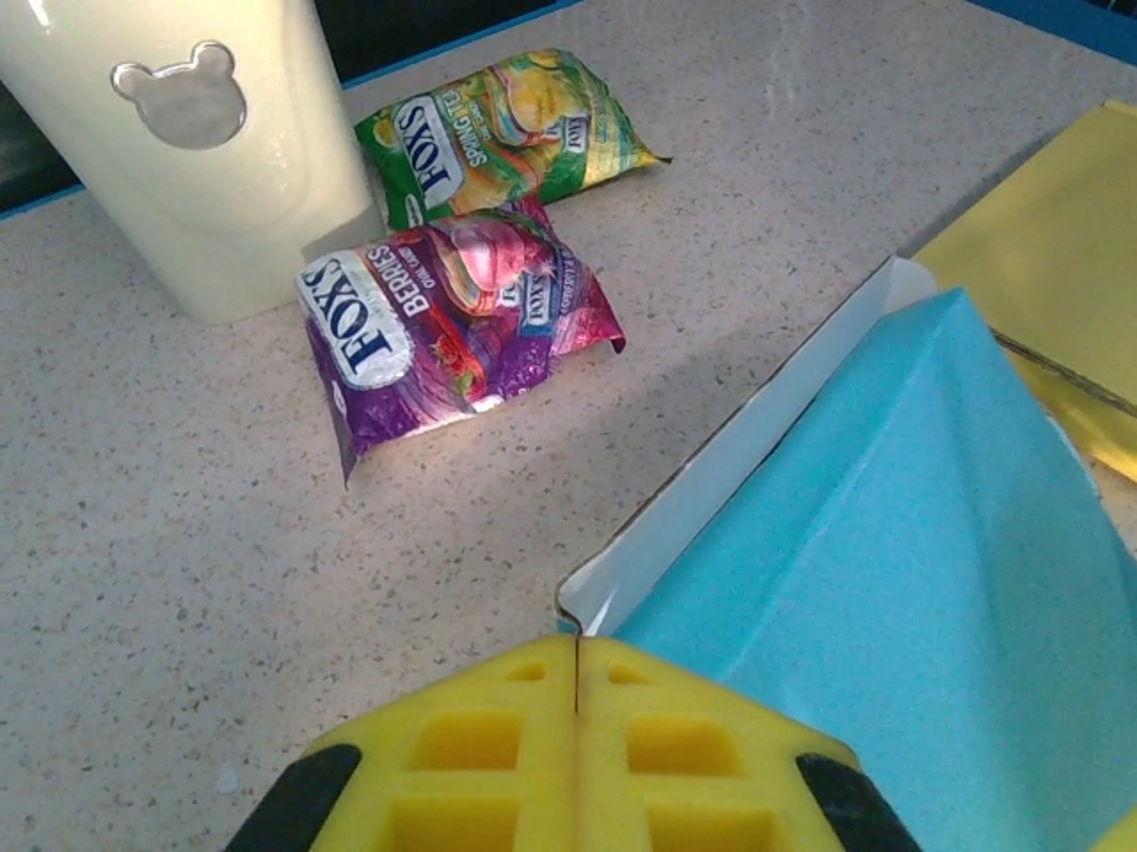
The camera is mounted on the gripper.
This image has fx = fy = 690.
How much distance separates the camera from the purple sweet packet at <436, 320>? About 30.7 centimeters.
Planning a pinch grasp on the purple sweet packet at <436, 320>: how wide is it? My estimate is 12.9 centimeters.
